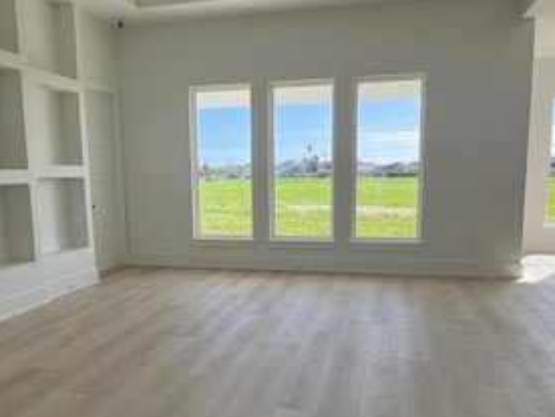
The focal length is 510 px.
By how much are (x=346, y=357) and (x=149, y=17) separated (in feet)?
16.3

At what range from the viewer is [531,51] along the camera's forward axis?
242 inches

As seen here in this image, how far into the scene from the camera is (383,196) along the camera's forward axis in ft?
21.7

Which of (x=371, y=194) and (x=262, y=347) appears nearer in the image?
(x=262, y=347)

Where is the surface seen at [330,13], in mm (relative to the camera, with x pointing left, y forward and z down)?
(-614, 6480, -2314)

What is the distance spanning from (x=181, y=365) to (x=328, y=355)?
1037mm

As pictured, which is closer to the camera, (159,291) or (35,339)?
(35,339)

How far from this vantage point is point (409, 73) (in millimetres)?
6379

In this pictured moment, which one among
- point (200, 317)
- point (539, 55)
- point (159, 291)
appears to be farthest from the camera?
point (539, 55)

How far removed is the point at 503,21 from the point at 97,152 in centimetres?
508

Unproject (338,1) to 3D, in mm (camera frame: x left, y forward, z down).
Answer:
(-679, 6207, -2349)

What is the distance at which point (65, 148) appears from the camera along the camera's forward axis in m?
5.96

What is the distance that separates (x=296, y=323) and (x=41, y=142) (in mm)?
3455

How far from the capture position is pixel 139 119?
7020 mm

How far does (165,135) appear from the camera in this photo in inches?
274

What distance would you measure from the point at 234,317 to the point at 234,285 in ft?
4.29

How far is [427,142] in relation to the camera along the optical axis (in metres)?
6.38

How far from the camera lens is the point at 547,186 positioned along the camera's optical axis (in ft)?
27.9

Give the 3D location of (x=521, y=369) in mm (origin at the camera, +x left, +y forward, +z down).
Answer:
(-1590, 3367, 1070)

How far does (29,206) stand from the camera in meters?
4.92

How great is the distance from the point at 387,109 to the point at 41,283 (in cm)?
448

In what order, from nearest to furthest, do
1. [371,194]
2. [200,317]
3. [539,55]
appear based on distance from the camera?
[200,317], [371,194], [539,55]

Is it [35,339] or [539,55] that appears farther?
[539,55]
